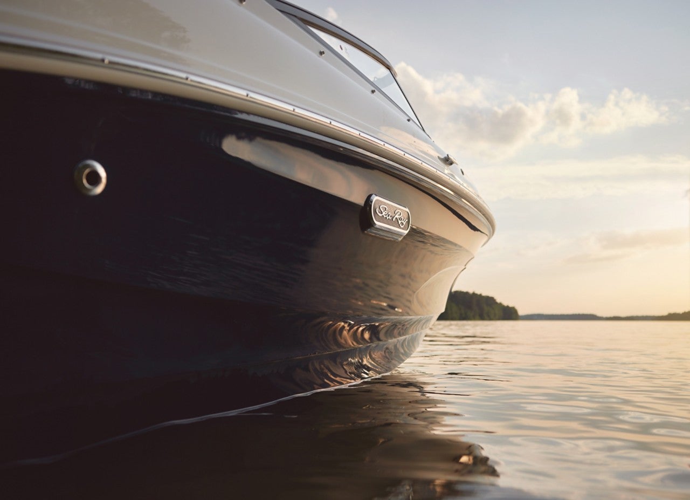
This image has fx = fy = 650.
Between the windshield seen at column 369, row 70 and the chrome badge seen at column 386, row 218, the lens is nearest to the chrome badge.
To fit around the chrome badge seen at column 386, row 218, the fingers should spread 0.17 meters.
